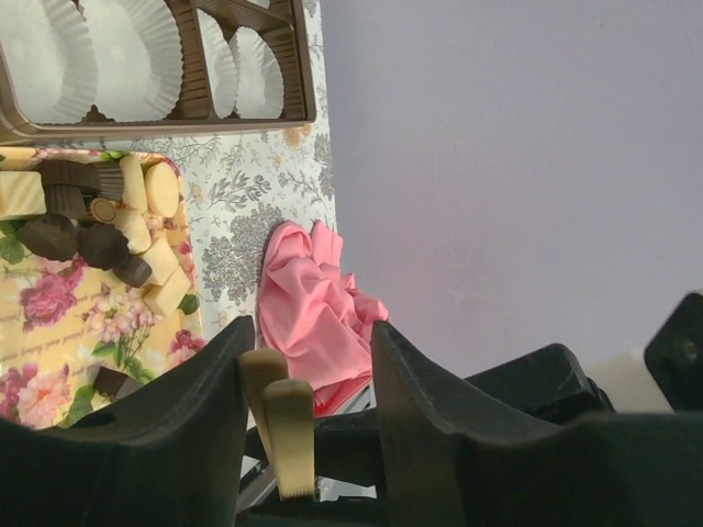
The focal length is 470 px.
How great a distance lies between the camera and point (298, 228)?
20.71 inches

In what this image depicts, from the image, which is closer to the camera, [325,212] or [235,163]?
[235,163]

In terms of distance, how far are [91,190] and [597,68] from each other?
587mm

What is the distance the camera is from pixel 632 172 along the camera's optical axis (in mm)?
598

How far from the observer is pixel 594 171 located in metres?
0.612

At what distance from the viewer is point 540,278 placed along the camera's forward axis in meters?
0.657

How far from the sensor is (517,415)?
77 mm

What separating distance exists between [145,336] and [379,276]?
17.69 inches

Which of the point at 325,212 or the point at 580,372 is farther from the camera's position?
the point at 325,212

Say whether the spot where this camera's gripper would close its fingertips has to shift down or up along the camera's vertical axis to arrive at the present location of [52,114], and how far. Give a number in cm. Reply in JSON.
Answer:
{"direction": "up", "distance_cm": 10.9}

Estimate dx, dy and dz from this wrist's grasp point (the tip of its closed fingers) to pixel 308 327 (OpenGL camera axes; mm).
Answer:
(-33, -45, -330)

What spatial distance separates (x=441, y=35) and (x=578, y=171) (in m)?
0.257

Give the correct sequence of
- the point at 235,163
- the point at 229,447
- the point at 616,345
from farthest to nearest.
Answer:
the point at 616,345, the point at 235,163, the point at 229,447

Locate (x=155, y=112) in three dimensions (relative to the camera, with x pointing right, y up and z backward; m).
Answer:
(-0.143, 0.110, -0.334)

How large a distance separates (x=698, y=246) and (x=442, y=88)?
0.372m

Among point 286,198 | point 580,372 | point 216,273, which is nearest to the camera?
point 580,372

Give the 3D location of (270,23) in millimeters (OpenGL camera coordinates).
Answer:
(-78, 230, -448)

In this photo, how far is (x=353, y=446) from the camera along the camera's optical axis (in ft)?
0.545

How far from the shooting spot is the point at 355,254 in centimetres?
74.8

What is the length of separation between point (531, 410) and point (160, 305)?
26.0cm

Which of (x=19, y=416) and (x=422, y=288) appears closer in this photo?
(x=19, y=416)

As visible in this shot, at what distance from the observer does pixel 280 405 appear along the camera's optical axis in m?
0.113

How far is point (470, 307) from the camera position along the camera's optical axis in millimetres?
698

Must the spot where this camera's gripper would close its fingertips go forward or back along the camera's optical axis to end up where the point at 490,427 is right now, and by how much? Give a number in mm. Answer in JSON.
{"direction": "back", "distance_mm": 80}

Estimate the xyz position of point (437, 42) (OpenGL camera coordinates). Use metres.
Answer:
(0.116, 0.302, -0.653)

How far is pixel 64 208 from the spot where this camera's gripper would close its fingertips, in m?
0.196

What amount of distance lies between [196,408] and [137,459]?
29mm
